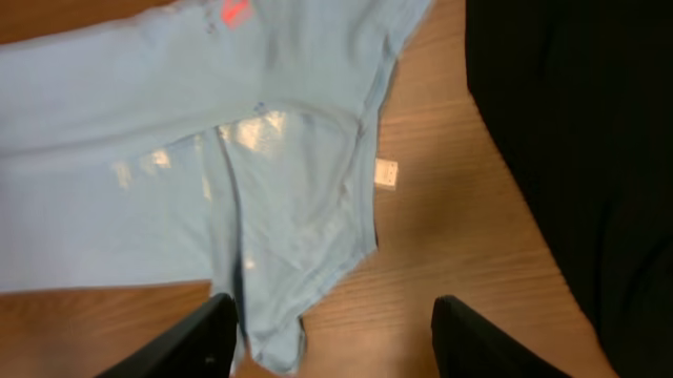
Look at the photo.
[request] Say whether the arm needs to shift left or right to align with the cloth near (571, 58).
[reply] Should be right.
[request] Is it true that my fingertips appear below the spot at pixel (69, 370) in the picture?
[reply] No.
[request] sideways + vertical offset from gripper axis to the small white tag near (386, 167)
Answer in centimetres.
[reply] It's 5.5 cm to the right and 6.2 cm down in the gripper's frame.
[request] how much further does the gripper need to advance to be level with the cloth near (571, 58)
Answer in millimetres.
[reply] I'd say 258 mm.
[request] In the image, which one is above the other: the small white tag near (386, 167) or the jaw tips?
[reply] The small white tag near (386, 167) appears above the jaw tips in the image.
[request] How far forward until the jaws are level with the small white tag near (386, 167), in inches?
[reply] Still 10.7 in.
